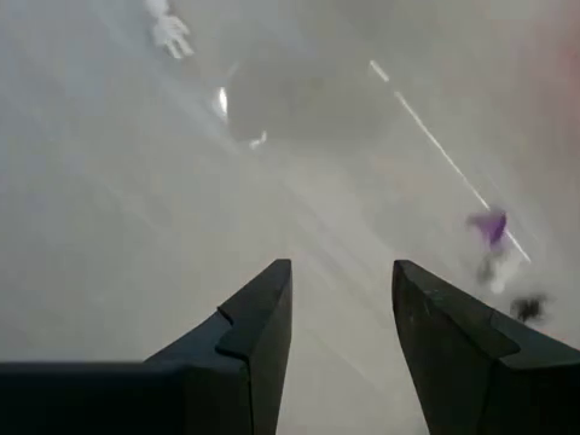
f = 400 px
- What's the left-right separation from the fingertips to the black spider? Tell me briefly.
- For the black spider: 15.0cm right.
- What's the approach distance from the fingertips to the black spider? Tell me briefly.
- That'd be 15.6cm.
